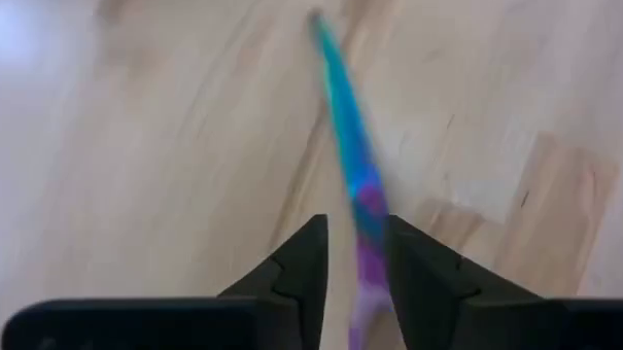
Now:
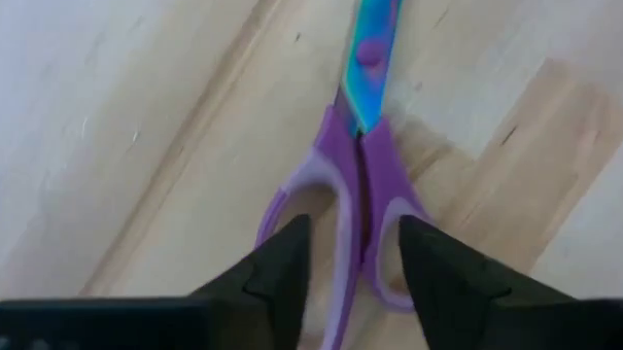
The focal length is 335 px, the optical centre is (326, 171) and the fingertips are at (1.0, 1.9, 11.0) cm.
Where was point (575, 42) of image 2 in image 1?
[556, 118]
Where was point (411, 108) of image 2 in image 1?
[443, 194]
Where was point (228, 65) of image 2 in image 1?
[298, 183]
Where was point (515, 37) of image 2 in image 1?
[509, 124]
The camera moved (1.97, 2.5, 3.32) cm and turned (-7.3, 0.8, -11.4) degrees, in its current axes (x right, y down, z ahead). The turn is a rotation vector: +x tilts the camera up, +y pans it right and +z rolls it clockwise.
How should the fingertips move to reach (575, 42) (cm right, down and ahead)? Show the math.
Match in image 1: (556, 118)
Lens distortion: small
Without the rotation = (556, 118) rotated by (7.3, -0.8, 11.4) degrees = (564, 121)
Shift in y = 121 - 42 = 79 px
Pixels from centre = 121 - 171 = -50 px
Depth = (focal length × move down - pixels from centre × move ahead) / shift = (335 × 2.5 - (-50) × 3.32) / 79 = (837.5 - (-166)) / 79 = 1003.5 / 79 = 12.7 cm
Right of the camera ≈ 9.6 cm
Down from the camera ≈ -5.0 cm
Offset = (right, down, depth) - fingertips = (9.6, -5.0, 12.7) - (1.0, 1.9, 11.0) = (8.6, -6.9, 1.7) cm
Between the fingers? no
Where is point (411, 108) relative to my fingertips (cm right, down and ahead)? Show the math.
Match in image 1: (443, 194)
Lens distortion: small
Without the rotation = (443, 194) rotated by (7.3, -0.8, 11.4) degrees = (435, 174)
Shift in y = 174 - 108 = 66 px
Pixels from centre = 174 - 171 = 3 px
Depth = (focal length × move down - pixels from centre × move ahead) / shift = (335 × 2.5 - 3 × 3.32) / 66 = (837.5 - 9.96) / 66 = 827.54 / 66 = 12.5 cm
Right of the camera = (x - centre x) × depth / focal length = (411 - 326) × 12.5 / 335 = 3.2 cm
Down from the camera = (y - centre y) × depth / focal length = (108 - 171) × 12.5 / 335 = -2.4 cm
Offset = (right, down, depth) - fingertips = (3.2, -2.4, 12.5) - (1.0, 1.9, 11.0) = (2.2, -4.3, 1.5) cm
Between the fingers? no
